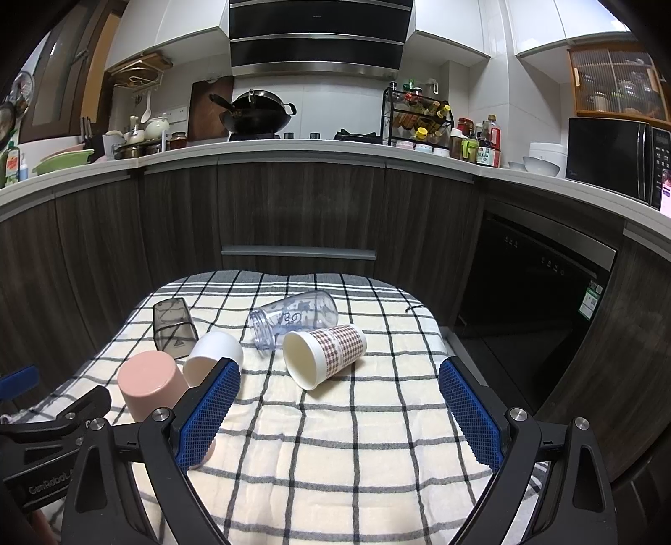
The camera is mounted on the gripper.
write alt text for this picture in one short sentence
An open gripper with blue pads reaches over assorted cups on a checked tablecloth in a kitchen.

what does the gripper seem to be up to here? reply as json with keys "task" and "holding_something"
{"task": "probably picking up or sorting the cups on the table", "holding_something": false}

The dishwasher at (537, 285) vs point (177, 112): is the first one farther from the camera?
No

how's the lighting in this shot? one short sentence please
The kitchen is evenly and fairly brightly lit, so most things are easy to see.

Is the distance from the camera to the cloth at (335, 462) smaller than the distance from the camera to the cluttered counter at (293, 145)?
Yes

